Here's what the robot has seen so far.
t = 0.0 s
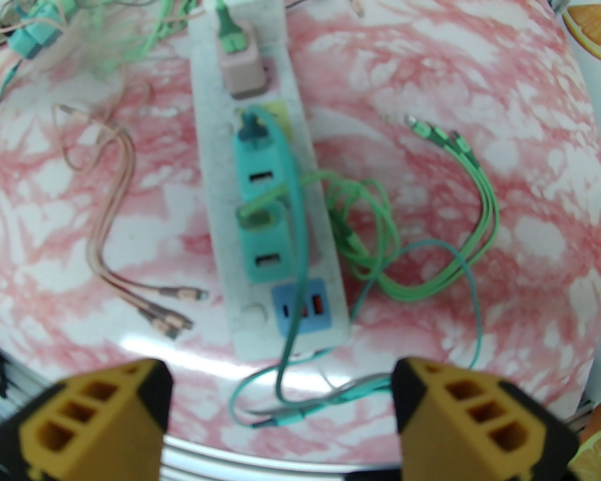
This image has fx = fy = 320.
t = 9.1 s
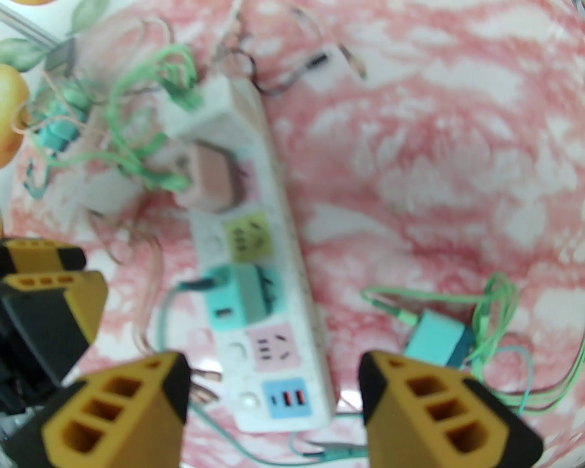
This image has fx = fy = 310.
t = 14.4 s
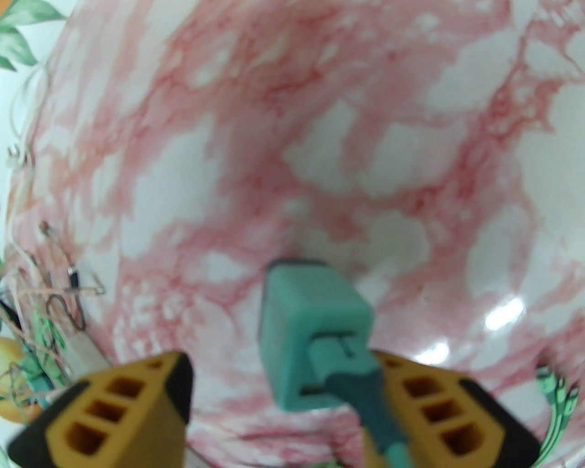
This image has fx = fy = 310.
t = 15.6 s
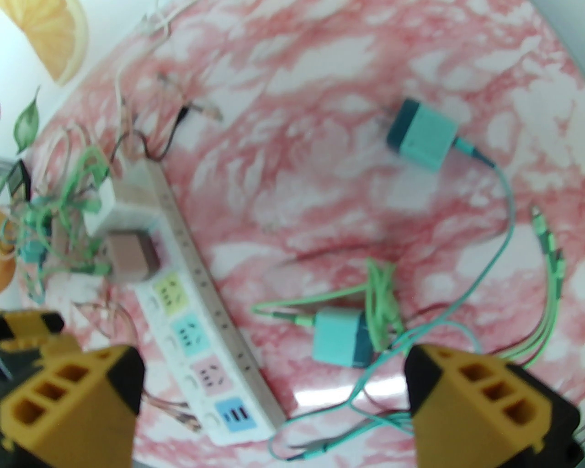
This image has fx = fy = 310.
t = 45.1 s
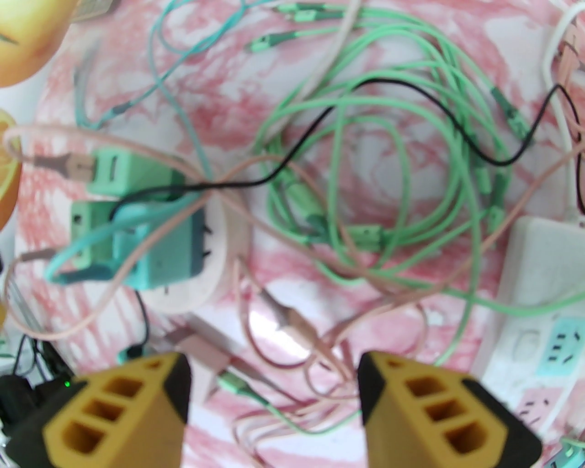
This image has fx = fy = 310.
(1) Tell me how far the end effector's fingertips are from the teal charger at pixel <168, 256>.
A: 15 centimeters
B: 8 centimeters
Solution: B: 8 centimeters
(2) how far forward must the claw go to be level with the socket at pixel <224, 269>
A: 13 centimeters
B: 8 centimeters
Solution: B: 8 centimeters
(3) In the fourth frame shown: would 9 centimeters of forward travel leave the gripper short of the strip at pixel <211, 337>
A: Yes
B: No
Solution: A: Yes
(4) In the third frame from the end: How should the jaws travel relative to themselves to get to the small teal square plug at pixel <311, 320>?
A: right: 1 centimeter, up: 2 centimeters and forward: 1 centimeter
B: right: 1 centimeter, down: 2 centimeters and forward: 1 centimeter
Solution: A: right: 1 centimeter, up: 2 centimeters and forward: 1 centimeter
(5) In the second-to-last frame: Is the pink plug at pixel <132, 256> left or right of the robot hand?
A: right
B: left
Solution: B: left
